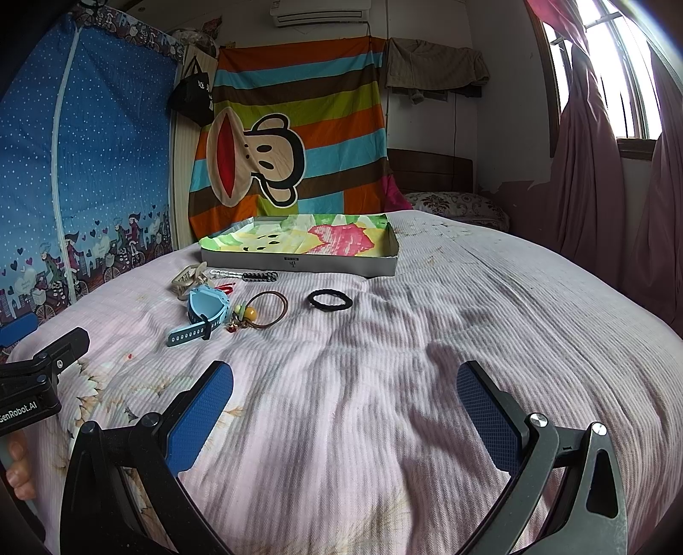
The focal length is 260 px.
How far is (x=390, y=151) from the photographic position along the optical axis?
1.63 meters

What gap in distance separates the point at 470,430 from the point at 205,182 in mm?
1708

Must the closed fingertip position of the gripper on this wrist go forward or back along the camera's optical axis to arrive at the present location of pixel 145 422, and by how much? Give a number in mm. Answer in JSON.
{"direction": "back", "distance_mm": 72}

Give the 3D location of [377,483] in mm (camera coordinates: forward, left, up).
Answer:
(129, -21, -121)

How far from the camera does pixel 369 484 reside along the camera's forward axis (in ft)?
0.42

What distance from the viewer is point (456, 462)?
0.13 metres

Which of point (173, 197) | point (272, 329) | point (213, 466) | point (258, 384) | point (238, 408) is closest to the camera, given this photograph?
point (213, 466)

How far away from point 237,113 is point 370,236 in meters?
1.51

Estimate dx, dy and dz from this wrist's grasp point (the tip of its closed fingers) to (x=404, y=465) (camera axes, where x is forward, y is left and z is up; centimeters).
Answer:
(1.3, -3.9, -8.1)

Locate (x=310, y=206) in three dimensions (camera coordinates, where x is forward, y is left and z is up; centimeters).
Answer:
(157.3, 20.7, 50.7)

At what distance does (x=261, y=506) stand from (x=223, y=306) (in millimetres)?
238

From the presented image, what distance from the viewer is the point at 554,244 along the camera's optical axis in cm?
86.5

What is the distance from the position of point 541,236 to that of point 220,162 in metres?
1.82

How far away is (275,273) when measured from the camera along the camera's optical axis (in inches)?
15.29

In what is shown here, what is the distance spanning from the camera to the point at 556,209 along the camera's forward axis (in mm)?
826

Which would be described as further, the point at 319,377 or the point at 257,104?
the point at 257,104

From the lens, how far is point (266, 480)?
11.9cm

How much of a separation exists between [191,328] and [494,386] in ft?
0.86

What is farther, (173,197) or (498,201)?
(498,201)

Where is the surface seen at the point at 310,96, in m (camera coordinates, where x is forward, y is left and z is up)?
(1.463, 0.226, 1.334)

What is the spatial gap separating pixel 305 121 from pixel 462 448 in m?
1.89

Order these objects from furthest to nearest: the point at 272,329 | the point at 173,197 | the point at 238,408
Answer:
the point at 173,197
the point at 272,329
the point at 238,408

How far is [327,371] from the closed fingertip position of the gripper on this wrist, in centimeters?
9.2

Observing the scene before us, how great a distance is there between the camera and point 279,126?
1500mm

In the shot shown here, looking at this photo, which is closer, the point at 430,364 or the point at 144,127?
the point at 430,364

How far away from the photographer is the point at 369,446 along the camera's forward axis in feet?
0.50

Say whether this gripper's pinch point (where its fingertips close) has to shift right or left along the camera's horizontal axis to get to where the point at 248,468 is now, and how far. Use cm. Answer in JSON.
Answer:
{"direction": "left", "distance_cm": 5.9}
